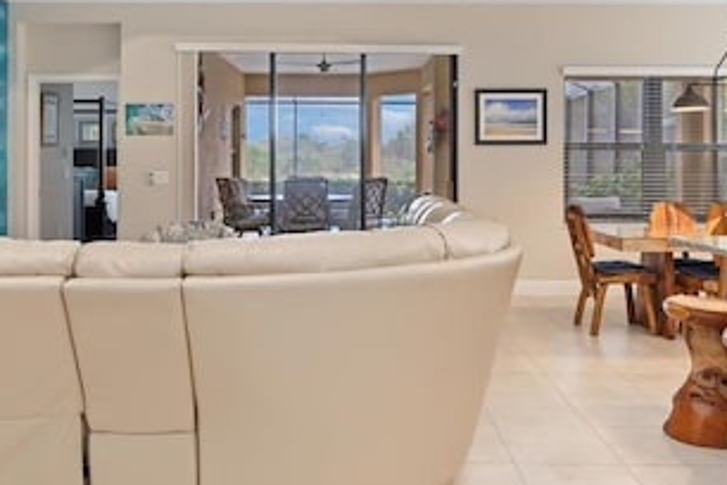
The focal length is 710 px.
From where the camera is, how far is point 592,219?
6788mm

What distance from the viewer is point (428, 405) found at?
7.79 feet

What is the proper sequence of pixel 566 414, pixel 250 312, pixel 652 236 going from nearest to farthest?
1. pixel 250 312
2. pixel 566 414
3. pixel 652 236

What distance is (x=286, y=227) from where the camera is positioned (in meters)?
7.11

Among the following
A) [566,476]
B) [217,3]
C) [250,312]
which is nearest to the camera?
[250,312]

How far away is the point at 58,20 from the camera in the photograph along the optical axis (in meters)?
6.55

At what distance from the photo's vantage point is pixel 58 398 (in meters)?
2.14

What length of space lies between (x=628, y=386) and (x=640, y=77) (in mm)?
3700

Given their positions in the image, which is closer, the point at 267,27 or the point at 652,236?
the point at 652,236

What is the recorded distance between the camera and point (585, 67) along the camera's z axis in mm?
6708

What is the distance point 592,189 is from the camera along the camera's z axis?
6945 millimetres

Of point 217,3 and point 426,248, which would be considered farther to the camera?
point 217,3

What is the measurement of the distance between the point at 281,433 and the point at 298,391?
15 centimetres

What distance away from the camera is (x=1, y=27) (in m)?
6.45

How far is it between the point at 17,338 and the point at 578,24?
6027 millimetres

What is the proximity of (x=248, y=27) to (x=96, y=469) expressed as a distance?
17.0 ft

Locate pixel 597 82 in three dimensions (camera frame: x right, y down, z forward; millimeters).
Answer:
(2266, -1565, 6773)

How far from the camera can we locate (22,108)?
6.71 meters

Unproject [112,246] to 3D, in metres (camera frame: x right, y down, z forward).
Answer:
(-0.73, 0.00, 2.07)

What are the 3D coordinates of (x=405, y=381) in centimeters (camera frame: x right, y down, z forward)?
(13, 42, 227)

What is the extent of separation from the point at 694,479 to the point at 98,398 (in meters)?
2.33

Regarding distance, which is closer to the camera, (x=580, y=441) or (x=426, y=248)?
(x=426, y=248)

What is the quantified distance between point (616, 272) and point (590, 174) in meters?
1.82
